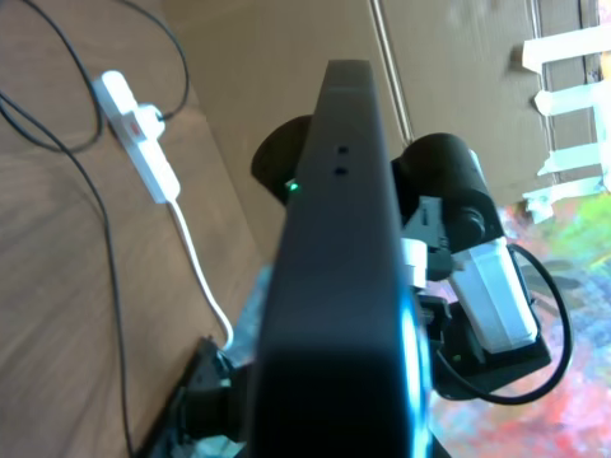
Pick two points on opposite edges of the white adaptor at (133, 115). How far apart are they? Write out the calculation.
True size ≈ 20.7 cm
Opposite edges: (108, 72), (179, 194)
Size in pixels = √((179 - 108)² + (194 - 72)²) = 141 px
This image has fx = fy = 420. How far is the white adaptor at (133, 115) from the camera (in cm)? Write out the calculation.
Distance from the camera = focal length × true size / size in pixels = 420 × 20.7 / 141 = 61.7 cm
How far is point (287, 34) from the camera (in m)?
0.892
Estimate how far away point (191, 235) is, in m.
0.756
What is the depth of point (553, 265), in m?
1.059
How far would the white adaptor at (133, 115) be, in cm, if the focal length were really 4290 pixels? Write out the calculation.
Distance from the camera = focal length × true size / size in pixels = 4290 × 20.7 / 141 = 629.8 cm
